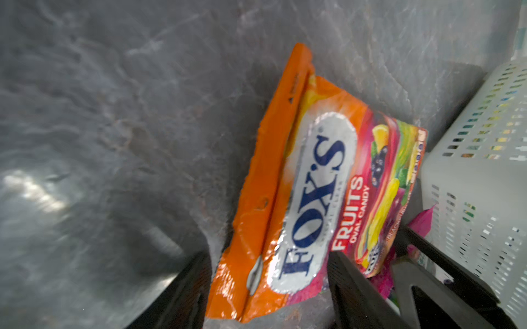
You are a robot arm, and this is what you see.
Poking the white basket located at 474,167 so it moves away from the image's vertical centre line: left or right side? left
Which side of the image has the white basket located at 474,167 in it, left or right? right
